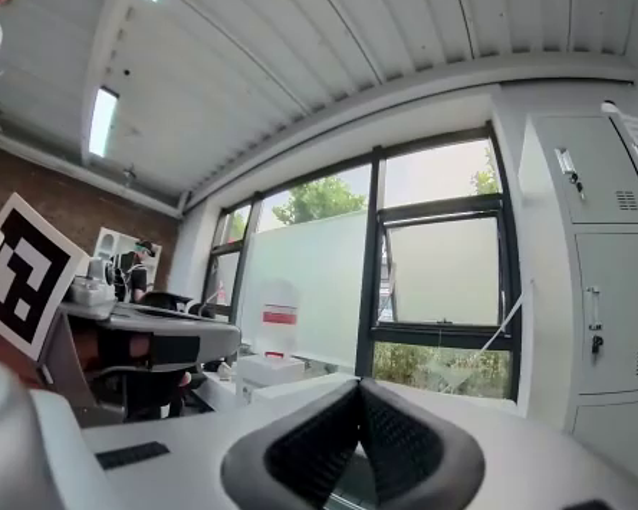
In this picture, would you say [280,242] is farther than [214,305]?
No

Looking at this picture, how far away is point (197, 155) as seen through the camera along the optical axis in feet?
8.541

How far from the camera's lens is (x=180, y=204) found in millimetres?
3469

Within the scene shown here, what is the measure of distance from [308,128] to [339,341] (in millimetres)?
1802

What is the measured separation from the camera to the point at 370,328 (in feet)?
4.341

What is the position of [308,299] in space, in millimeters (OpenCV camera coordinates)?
(-96, 373, 1814)

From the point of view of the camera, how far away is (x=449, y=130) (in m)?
1.380

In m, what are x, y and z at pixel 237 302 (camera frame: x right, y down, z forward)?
(-0.929, 0.522, 2.420)

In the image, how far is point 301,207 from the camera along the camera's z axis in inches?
88.24

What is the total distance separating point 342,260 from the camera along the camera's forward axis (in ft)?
5.578

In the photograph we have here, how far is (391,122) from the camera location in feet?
4.830

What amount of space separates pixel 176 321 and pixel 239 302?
246.9cm

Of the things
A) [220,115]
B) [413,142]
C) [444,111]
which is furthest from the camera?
[220,115]

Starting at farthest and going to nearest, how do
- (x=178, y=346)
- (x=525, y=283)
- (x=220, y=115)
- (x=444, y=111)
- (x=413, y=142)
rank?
(x=220, y=115), (x=413, y=142), (x=444, y=111), (x=525, y=283), (x=178, y=346)

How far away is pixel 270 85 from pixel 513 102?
1.810m

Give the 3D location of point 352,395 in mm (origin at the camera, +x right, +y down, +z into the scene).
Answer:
(15, 71, 95)

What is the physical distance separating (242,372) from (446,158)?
1.996m

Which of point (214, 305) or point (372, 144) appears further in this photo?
point (214, 305)

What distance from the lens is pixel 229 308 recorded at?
97.77 inches

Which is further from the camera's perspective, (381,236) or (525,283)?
(381,236)

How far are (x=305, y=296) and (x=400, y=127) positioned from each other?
1580 mm

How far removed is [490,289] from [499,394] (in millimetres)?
640

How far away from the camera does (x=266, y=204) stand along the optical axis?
266.5 cm
